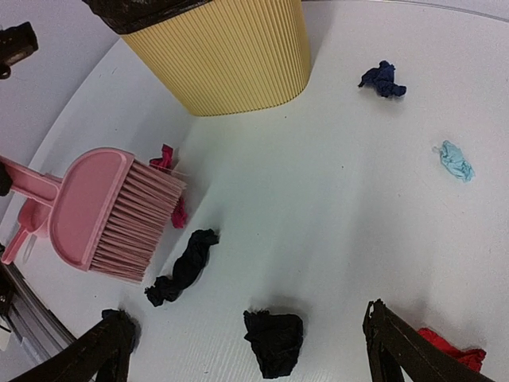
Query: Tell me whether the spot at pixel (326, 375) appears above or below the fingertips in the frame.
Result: In the frame, the spot at pixel (326, 375) is below the fingertips.
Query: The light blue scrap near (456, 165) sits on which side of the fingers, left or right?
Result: The answer is right.
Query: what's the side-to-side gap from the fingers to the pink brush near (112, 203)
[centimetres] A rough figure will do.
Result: It's 12 cm left.
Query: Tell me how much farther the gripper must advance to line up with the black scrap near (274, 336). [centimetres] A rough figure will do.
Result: Roughly 7 cm.
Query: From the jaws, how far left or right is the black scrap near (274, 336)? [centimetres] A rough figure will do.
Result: My estimate is 2 cm right.
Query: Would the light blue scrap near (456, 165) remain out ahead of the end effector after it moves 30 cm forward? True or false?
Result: False
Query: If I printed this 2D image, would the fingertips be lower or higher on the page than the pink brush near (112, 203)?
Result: In the 2D image, the fingertips appear lower than the pink brush near (112, 203).
